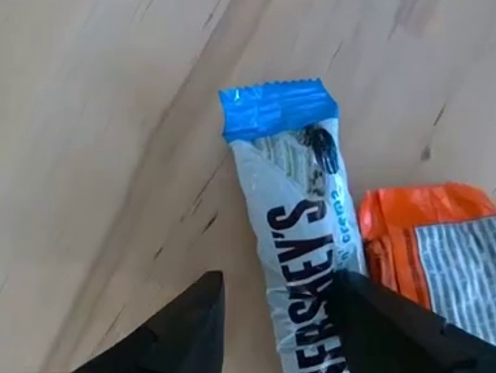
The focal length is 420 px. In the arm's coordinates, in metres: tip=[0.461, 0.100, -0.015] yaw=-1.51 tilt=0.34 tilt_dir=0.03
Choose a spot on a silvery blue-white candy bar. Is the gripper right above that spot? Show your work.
Silvery blue-white candy bar: at (299, 261)
Where the gripper would land: (288, 287)
Gap right in the picture ~ 0.002 m
Gap up in the picture ~ 0.009 m
Picture right, in the arm's axes = (cos(yaw), sin(yaw)) = (cos(-1.51), sin(-1.51)) = (0.061, -0.998)
Picture up, in the arm's axes = (-sin(yaw), cos(yaw)) = (0.998, 0.061)
Move = gap right * picture right + gap up * picture up = 0.002 * (0.061, -0.998) + 0.009 * (0.998, 0.061) = (0.009, -0.001) m
Target = tip + move = (0.461, 0.100) + (0.009, -0.001) = (0.470, 0.099) m
Distance to move = sqrt(0.009**2 + (-0.001)**2) = 0.009 m
Lined up (within 0.02 m)? 0.009 < 0.02, so yes
